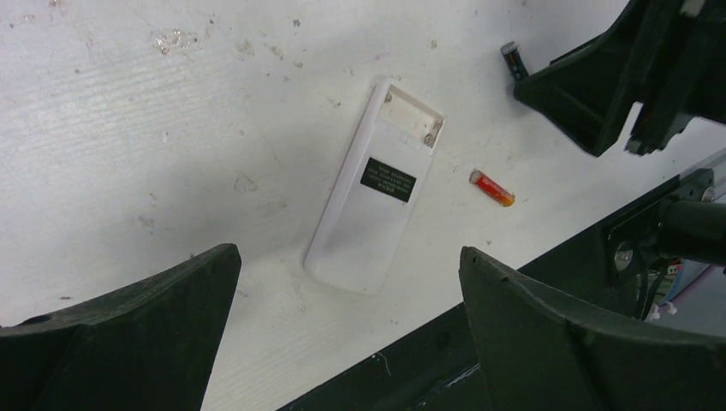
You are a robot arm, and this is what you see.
Moving forward 9 centimetres along where it's aimed, does the hand stay short of the dark battery seen at [510, 49]?
Yes

Would the gripper have to move left or right to meet the dark battery seen at [510, 49]? Tell me briefly.
Right.

In which lateral direction, left or right, does the red-orange battery seen at [490, 187] sit relative to the gripper? Tell me briefly.
The red-orange battery seen at [490, 187]? right.

